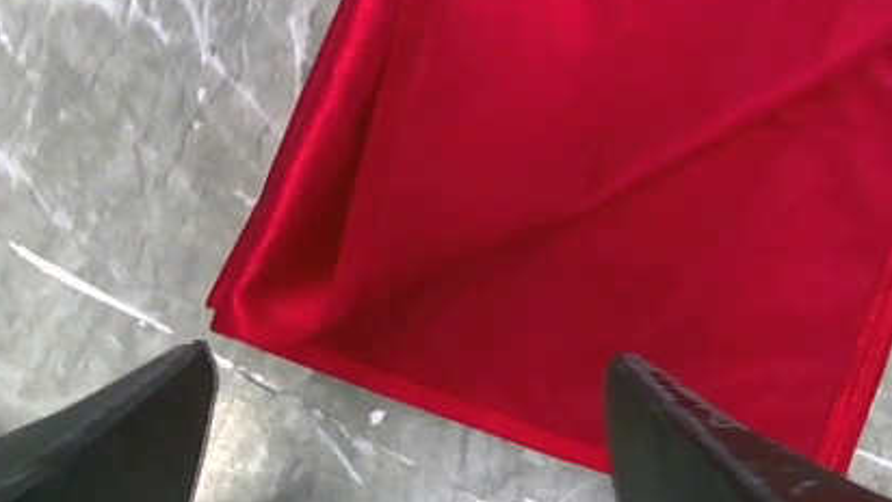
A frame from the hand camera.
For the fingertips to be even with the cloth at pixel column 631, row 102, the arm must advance 17 cm.
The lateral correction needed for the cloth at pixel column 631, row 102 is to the right.
